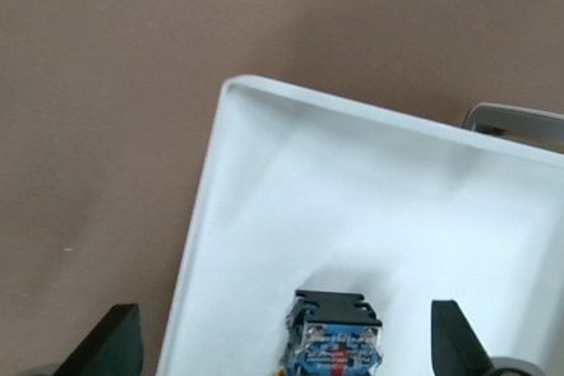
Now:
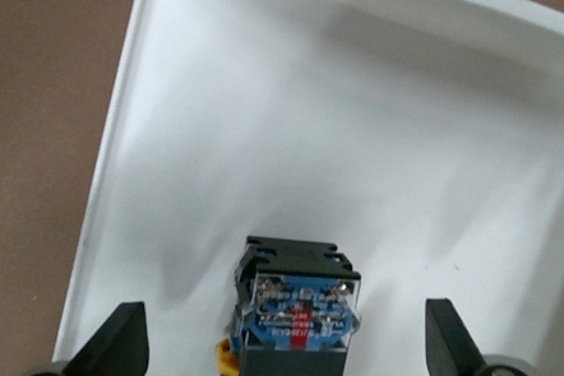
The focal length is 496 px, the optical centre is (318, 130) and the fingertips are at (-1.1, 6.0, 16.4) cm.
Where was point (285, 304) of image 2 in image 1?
[326, 345]
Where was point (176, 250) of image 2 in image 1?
[242, 303]
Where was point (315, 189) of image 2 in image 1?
[348, 255]
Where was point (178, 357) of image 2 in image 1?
out of view
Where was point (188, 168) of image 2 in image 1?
[252, 242]
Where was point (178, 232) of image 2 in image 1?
[244, 290]
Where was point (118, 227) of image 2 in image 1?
[200, 288]
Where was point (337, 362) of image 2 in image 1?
out of view
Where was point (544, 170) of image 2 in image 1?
[527, 240]
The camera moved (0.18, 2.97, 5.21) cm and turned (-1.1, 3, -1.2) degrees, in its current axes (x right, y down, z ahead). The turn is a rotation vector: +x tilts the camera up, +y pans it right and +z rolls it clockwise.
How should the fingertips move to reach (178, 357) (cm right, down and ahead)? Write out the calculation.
In image 1: out of view, so can't triangulate
Depth ≈ 17.8 cm
Right of the camera = (x - centre x) * depth / focal length = (178 - 318) * 17.8 / 496 = -5.0 cm
Down from the camera = (y - centre y) * depth / focal length = (357 - 130) * 17.8 / 496 = 8.1 cm
From the fingertips = (right, down, depth) - fingertips = (-5.0, 8.1, 17.8) - (-1.1, 6.0, 16.4) = (-3.9, 2.1, 1.4) cm
Between the fingers? no
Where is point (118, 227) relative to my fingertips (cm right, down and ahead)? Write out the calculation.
In image 1: (200, 288)
Lens distortion: small
Without the rotation = (200, 288) rotated by (1.1, -3, 1.2) degrees = (170, 277)
Parallax in x = 170 - 118 = 52 px
Pixels from centre = 170 - 318 = -148 px
Depth = (focal length * move right - pixels from centre * move ahead) / parallax = (496 * 0.18 - (-148) * 5.21) / 52 = (89.28 - (-771.08)) / 52 = 860.36 / 52 = 16.5 cm
Right of the camera = (x - centre x) * depth / focal length = (118 - 318) * 16.5 / 496 = -6.7 cm
Down from the camera = (y - centre y) * depth / focal length = (227 - 130) * 16.5 / 496 = 3.2 cm
From the fingertips = (right, down, depth) - fingertips = (-6.7, 3.2, 16.5) - (-1.1, 6.0, 16.4) = (-5.6, -2.8, 0.1) cm
Between the fingers? no
